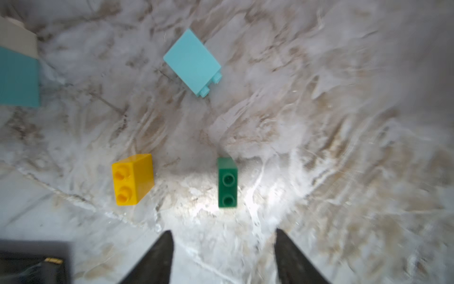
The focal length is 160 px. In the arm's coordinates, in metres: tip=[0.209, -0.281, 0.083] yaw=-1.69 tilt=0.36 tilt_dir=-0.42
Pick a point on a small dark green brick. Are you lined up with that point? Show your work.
Small dark green brick: at (228, 183)
Spot straight below the gripper: (220, 208)
Offset right in the picture ≈ 0.006 m
Offset up in the picture ≈ 0.020 m
Picture right, in the arm's axes = (cos(yaw), sin(yaw)) = (cos(-1.69), sin(-1.69)) = (-0.119, -0.993)
Picture up, in the arm's axes = (-sin(yaw), cos(yaw)) = (0.993, -0.119)
Move = offset right × picture right + offset up × picture up = 0.006 × (-0.119, -0.993) + 0.020 × (0.993, -0.119) = (0.019, -0.008) m
Goal = tip + move = (0.209, -0.281) + (0.019, -0.008) = (0.228, -0.289) m
Length of the move = √(0.019² + (-0.008)²) = 0.021 m
Lined up (within 0.02 m)? 0.021 ≥ 0.02, so no
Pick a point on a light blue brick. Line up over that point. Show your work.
Light blue brick: at (191, 61)
Spot straight below the gripper: (220, 208)
Offset right in the picture ≈ -0.022 m
Offset up in the picture ≈ 0.114 m
Picture right, in the arm's axes = (cos(yaw), sin(yaw)) = (cos(-1.69), sin(-1.69)) = (-0.119, -0.993)
Picture up, in the arm's axes = (-sin(yaw), cos(yaw)) = (0.993, -0.119)
Move = offset right × picture right + offset up × picture up = -0.022 × (-0.119, -0.993) + 0.114 × (0.993, -0.119) = (0.116, 0.008) m
Goal = tip + move = (0.209, -0.281) + (0.116, 0.008) = (0.325, -0.273) m
Length of the move = √(0.116² + 0.008²) = 0.116 m
Lined up to begin with (within 0.02 m)? 0.116 ≥ 0.02, so no
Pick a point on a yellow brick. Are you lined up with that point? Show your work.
Yellow brick: at (132, 179)
Spot straight below the gripper: (220, 208)
Offset right in the picture ≈ -0.068 m
Offset up in the picture ≈ 0.023 m
Picture right, in the arm's axes = (cos(yaw), sin(yaw)) = (cos(-1.69), sin(-1.69)) = (-0.119, -0.993)
Picture up, in the arm's axes = (-sin(yaw), cos(yaw)) = (0.993, -0.119)
Move = offset right × picture right + offset up × picture up = -0.068 × (-0.119, -0.993) + 0.023 × (0.993, -0.119) = (0.031, 0.065) m
Goal = tip + move = (0.209, -0.281) + (0.031, 0.065) = (0.240, -0.216) m
Length of the move = √(0.031² + 0.065²) = 0.072 m
Lined up (within 0.02 m)? 0.072 ≥ 0.02, so no
